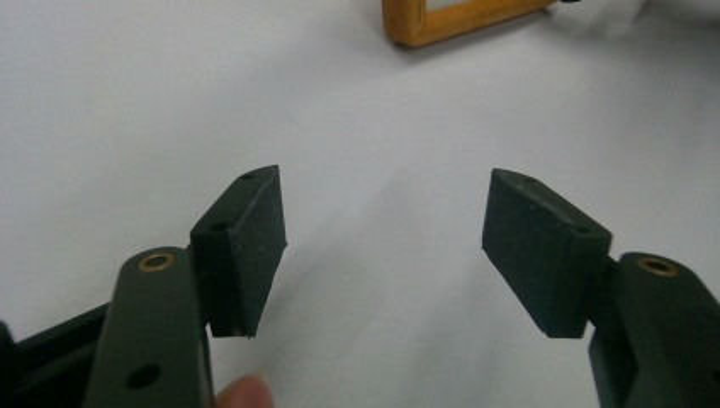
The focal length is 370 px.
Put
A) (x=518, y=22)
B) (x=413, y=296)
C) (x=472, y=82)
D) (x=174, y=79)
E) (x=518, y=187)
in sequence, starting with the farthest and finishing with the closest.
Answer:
1. (x=518, y=22)
2. (x=472, y=82)
3. (x=174, y=79)
4. (x=413, y=296)
5. (x=518, y=187)

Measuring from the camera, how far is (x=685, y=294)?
0.211ft

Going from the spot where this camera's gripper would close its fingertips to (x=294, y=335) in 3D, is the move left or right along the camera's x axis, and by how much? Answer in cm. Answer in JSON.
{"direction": "left", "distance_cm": 2.5}

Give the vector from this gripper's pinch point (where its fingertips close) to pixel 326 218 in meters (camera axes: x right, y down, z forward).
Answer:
(-0.017, 0.010, 0.031)

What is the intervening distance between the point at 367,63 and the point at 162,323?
16.0cm

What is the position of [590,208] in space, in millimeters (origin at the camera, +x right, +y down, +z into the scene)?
(99, 2, 158)

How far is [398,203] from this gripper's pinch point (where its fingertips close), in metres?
0.040

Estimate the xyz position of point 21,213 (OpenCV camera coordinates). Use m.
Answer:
(-0.113, 0.003, 0.122)

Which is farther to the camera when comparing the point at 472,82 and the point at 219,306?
the point at 472,82

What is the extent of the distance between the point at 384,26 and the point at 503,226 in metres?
0.132

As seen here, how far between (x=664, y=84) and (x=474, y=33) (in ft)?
0.369

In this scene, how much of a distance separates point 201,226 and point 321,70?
4.97 inches

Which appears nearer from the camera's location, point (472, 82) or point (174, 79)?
point (174, 79)

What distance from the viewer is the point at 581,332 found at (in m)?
0.081

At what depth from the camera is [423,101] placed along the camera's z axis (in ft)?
0.578

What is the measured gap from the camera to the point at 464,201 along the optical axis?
0.496 feet

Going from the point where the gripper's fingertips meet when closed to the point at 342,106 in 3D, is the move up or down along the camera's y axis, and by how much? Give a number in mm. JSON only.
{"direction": "up", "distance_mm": 40}

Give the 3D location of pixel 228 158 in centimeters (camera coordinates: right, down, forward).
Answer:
(-5.2, -1.8, 14.5)

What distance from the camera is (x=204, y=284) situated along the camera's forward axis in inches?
2.78

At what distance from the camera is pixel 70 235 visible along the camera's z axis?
0.121 meters

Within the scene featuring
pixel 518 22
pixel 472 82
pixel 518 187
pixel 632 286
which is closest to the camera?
pixel 632 286

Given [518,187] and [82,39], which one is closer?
[518,187]

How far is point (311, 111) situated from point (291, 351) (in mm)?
99

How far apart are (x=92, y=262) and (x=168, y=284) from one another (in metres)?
0.078

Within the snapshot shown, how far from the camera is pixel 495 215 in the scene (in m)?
0.104

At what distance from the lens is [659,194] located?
0.168m

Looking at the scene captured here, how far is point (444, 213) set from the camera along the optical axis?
0.147m
